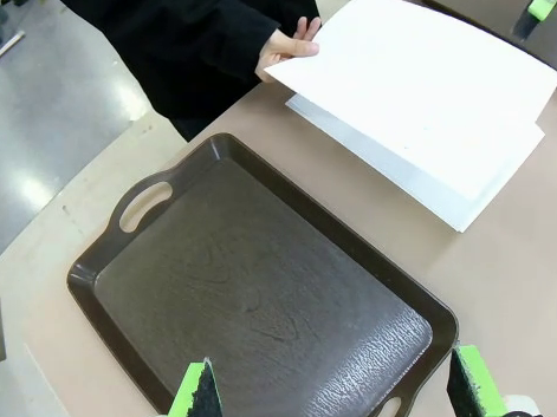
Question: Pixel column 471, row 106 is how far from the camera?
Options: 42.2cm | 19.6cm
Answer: 42.2cm

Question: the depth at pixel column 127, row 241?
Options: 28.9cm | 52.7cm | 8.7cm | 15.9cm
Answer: 52.7cm

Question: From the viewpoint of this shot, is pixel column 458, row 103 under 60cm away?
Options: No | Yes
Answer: Yes

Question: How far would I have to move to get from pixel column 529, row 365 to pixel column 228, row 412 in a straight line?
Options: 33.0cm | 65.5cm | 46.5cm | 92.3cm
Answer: 33.0cm

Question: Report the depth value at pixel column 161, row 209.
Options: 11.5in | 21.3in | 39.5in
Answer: 21.3in

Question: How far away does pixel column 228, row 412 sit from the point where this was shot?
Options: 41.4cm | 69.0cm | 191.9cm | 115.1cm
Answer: 41.4cm

